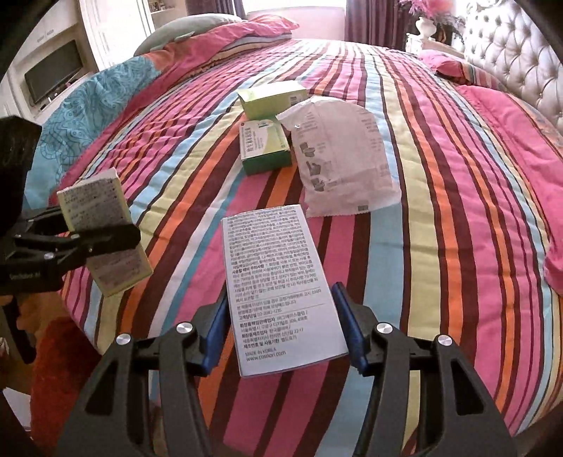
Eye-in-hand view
(1) Say the depth of the striped quilt at <440, 211>. Measure in cm. Digits only.
Solution: 17.9
(2) Say the depth of pixel <332, 388>. Measure in cm. Digits only.
Solution: 11.3
(3) Say the depth of pixel <341, 111>. Measure in cm. Digits only.
Solution: 16.0
(4) Say the depth of pixel <315, 280>. Measure in cm. Digits only.
Solution: 9.5
(5) Say the depth of pixel <259, 57>. Measure in cm. Digits only.
Solution: 60.3
(6) Say the depth of pixel <419, 178>. Measure in cm. Digits only.
Solution: 20.4
(7) Please tell me the depth of pixel <251, 116> as seen from the camera. Measure in cm. Digits only.
Solution: 25.8
